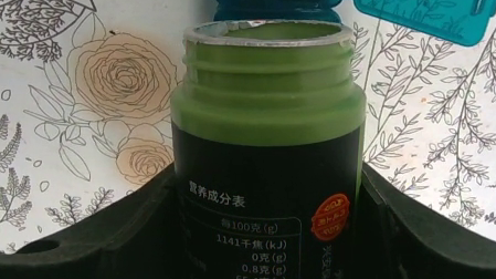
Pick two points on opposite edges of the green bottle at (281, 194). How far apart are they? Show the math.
Actual size ≈ 4.3 cm
Edge pixels: (179, 194), (356, 194)
Apparent size = 356 - 179 = 177 px
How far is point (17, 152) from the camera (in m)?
0.18
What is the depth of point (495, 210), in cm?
22.0
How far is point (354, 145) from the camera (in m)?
0.10
